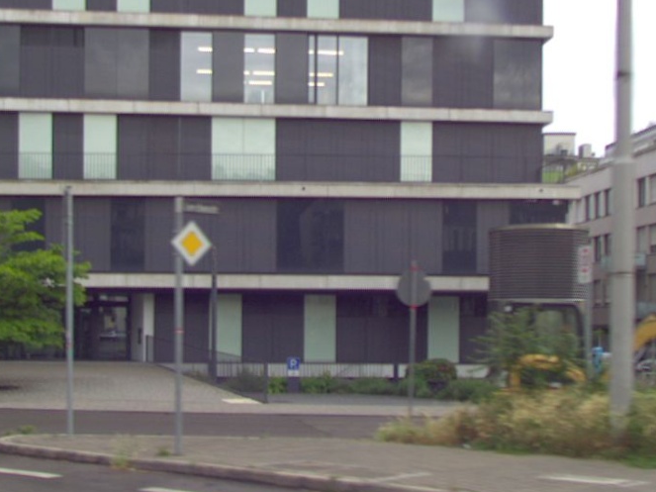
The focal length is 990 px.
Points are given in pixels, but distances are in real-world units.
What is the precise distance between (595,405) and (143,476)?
22.7 feet

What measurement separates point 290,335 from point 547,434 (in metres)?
28.4

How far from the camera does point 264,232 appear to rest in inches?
1577

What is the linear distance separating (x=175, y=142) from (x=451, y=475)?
3215cm

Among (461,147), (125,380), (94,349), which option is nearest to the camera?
(125,380)

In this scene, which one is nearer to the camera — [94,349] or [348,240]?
[348,240]

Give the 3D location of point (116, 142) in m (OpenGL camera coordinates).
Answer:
(-9.00, 4.28, -41.61)

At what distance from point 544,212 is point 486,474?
30369 mm

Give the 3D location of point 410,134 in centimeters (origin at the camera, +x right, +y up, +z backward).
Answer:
(348, 465, -4352)

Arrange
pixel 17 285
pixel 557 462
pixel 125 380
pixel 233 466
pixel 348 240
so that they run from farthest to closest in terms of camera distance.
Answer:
pixel 348 240
pixel 125 380
pixel 17 285
pixel 557 462
pixel 233 466

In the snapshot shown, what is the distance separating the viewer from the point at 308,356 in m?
42.0

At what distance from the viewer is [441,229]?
40647 mm

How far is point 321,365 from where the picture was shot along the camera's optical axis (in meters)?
42.1

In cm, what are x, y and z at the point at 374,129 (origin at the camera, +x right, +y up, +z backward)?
(190, 482, -4325)

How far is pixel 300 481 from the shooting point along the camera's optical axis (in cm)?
1049

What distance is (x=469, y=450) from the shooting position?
48.2 feet

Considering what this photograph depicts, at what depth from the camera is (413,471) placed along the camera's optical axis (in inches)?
467

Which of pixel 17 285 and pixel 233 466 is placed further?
pixel 17 285

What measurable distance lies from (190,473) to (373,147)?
108 feet

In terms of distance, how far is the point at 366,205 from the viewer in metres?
40.5

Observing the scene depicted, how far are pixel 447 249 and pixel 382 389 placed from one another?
772 cm

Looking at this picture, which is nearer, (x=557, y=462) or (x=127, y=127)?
(x=557, y=462)

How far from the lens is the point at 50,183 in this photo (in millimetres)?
41024
